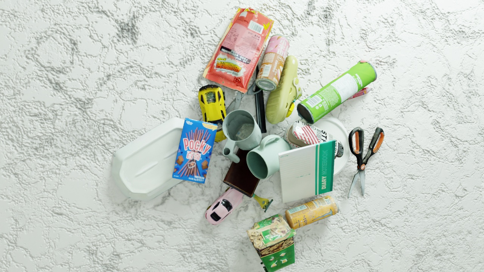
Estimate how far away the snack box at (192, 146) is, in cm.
88.9
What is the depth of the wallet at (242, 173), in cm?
94.9
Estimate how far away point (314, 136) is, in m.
0.899
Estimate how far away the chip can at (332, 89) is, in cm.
94.8
